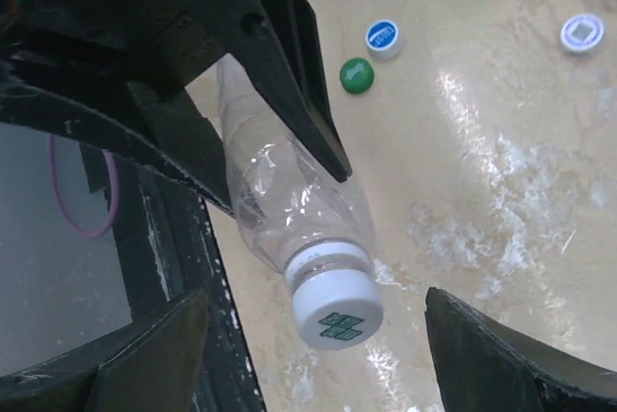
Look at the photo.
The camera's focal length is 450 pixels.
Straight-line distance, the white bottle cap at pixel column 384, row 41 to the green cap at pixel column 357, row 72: 3.5 cm.
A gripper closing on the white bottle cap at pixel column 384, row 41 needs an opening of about 3.0 cm.
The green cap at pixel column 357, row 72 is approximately 3.0 cm in width.
